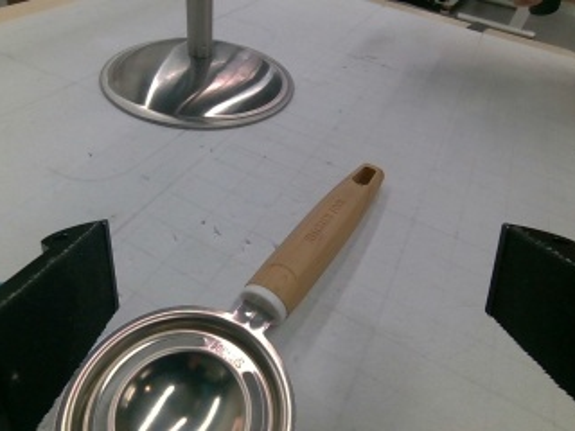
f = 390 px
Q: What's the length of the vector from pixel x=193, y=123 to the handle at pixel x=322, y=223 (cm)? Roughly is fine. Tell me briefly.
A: I'd say 12 centimetres.
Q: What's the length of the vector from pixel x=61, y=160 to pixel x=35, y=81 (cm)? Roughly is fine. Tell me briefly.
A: I'd say 10 centimetres.
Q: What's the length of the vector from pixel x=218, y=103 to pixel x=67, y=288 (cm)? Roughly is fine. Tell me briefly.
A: I'd say 23 centimetres.
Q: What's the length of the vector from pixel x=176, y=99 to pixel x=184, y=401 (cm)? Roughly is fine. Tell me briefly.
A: I'd say 20 centimetres.
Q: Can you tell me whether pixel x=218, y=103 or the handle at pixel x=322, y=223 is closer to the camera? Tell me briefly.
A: The handle at pixel x=322, y=223 is the nearer one.
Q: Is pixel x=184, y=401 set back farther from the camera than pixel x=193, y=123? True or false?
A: False
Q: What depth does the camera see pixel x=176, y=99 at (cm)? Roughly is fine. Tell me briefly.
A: Estimated at 27 centimetres.
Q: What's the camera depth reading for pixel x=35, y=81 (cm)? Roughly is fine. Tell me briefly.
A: Roughly 27 centimetres from the viewpoint.
